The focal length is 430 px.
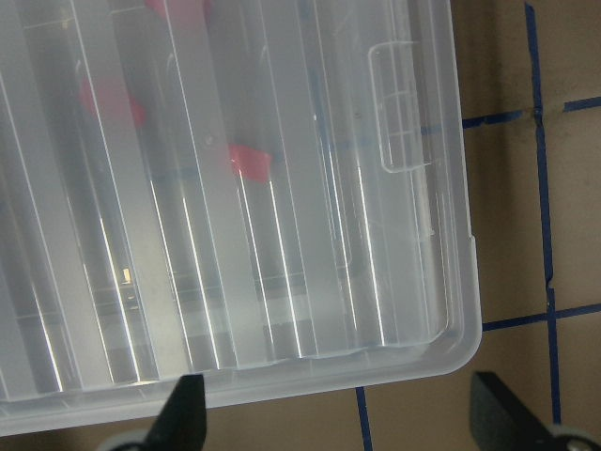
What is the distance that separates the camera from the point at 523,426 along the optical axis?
111 millimetres

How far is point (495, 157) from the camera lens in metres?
0.481

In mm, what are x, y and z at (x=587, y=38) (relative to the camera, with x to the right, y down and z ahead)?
(301, -196, 461)

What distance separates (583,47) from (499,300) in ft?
0.957

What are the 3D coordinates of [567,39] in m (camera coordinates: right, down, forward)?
(0.279, -0.195, 0.460)

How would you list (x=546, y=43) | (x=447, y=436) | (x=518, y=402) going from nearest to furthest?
(x=518, y=402) < (x=546, y=43) < (x=447, y=436)

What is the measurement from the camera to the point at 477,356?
1.717 feet

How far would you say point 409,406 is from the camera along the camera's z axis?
532mm

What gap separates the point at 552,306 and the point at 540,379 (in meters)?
0.094

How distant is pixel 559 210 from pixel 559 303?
0.363 feet

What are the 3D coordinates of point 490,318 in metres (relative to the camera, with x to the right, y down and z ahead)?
(0.218, 0.113, 0.514)

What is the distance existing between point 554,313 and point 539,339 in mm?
36

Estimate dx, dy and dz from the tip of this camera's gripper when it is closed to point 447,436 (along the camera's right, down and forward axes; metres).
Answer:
(0.165, 0.207, 0.380)

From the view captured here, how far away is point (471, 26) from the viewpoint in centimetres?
45.7

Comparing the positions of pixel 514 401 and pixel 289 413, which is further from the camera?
pixel 289 413

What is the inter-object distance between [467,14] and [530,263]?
0.285m

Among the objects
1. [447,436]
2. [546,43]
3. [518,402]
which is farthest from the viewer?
[447,436]

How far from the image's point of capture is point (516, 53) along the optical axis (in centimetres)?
46.2

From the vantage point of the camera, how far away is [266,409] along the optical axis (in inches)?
20.83

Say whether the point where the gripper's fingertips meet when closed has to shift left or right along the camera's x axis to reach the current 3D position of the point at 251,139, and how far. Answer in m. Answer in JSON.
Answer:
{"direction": "left", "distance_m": 0.069}

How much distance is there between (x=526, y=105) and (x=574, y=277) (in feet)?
0.684

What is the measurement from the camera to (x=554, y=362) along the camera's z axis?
0.525 m

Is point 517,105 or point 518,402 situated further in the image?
point 517,105

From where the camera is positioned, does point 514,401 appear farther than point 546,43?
No

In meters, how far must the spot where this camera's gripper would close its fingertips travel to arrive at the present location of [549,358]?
0.474

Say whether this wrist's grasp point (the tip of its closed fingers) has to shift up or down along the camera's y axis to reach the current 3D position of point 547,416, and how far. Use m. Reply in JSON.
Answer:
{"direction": "down", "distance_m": 0.182}

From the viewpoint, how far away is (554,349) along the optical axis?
1.714 ft
